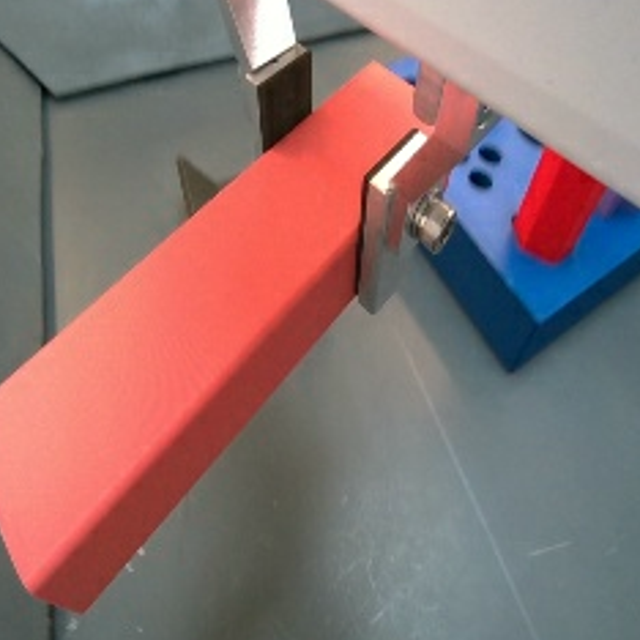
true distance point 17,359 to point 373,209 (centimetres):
27.7
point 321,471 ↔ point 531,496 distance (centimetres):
13.5
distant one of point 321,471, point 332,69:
point 332,69
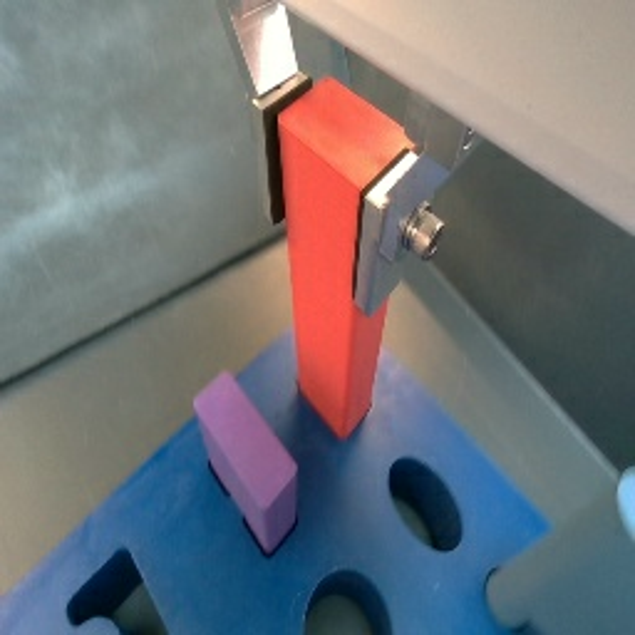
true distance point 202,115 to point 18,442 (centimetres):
24.1
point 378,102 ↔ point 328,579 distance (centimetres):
32.8
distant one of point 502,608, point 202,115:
point 202,115
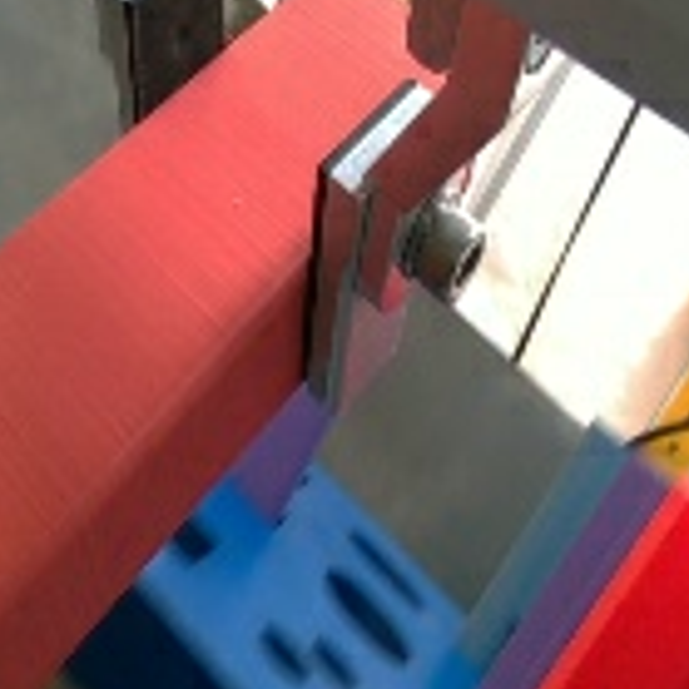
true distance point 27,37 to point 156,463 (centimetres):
42.5
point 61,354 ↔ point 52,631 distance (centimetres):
3.0
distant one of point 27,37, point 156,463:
point 27,37
